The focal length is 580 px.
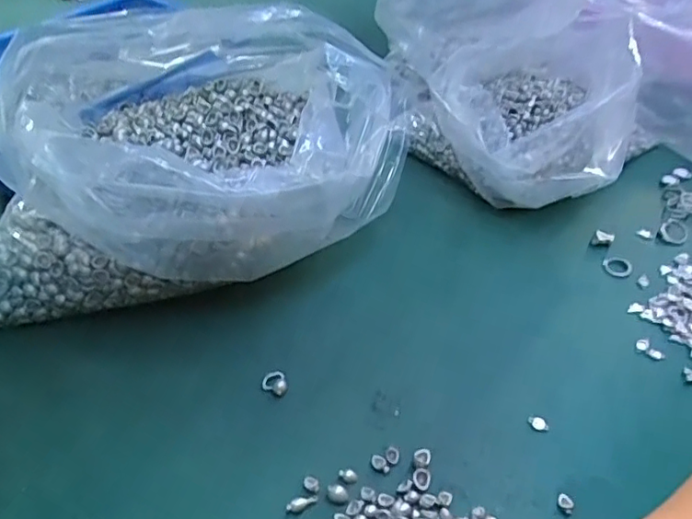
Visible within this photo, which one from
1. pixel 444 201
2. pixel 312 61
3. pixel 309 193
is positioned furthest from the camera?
pixel 444 201

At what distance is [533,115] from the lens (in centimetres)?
50.8

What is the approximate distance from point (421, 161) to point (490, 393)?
276 mm

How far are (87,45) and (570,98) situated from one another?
39.4cm

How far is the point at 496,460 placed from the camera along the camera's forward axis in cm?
35.7

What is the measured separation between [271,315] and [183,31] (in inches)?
9.16

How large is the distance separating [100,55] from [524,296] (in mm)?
370

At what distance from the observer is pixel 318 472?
0.351 meters

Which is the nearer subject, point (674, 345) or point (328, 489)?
point (328, 489)

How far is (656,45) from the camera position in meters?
0.531

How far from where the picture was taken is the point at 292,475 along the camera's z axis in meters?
0.351

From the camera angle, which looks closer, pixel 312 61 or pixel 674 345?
pixel 674 345

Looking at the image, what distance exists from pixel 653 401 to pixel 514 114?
0.265 m

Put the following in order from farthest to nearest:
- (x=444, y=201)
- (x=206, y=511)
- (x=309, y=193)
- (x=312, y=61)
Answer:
(x=444, y=201), (x=312, y=61), (x=309, y=193), (x=206, y=511)

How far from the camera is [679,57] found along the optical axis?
0.536 metres

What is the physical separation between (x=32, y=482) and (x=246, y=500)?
0.427ft

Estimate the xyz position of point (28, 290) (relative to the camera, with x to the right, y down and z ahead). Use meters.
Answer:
(-0.230, 0.022, 0.422)

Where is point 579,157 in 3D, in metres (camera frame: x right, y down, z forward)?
(0.198, -0.086, 0.487)

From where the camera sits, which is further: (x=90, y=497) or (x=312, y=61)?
(x=312, y=61)

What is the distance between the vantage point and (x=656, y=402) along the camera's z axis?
15.12 inches

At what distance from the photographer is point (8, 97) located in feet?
1.280

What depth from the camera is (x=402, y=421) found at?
1.243 feet

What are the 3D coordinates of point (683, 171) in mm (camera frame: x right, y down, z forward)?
(320, -83, 544)
